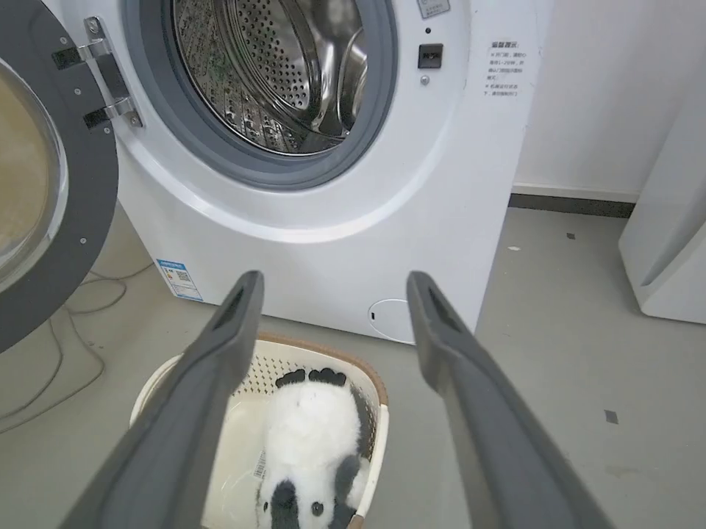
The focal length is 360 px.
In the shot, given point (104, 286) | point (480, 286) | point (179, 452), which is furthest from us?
point (104, 286)

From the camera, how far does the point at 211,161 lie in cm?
51.5

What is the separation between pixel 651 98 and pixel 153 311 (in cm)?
113.2

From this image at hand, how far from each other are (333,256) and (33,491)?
59.8 cm

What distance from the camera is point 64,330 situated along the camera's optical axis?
0.763 meters

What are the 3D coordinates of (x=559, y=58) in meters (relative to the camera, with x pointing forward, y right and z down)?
(0.727, 0.409, -0.410)

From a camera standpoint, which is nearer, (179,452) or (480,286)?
(179,452)

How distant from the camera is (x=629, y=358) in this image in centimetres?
63.7

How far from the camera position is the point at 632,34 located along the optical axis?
2.204ft

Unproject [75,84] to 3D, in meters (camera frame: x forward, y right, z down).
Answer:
(0.411, -0.343, -0.223)

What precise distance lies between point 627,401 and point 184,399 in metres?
0.715

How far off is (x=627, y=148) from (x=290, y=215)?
76.1 cm

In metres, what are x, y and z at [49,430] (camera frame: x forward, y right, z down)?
(0.588, -0.534, 0.295)

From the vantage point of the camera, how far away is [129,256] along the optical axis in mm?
950

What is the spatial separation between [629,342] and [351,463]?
1.810 feet

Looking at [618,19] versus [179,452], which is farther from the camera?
[618,19]

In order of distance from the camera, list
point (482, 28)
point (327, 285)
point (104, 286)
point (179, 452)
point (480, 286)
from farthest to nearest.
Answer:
1. point (104, 286)
2. point (327, 285)
3. point (480, 286)
4. point (482, 28)
5. point (179, 452)

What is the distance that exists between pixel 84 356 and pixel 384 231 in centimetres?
68.2

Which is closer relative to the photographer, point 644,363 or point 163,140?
point 163,140

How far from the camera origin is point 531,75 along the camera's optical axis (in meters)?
0.326

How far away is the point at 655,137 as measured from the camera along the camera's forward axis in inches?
30.54

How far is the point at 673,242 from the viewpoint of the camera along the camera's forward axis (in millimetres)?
611

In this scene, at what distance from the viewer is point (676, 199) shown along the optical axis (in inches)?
23.67
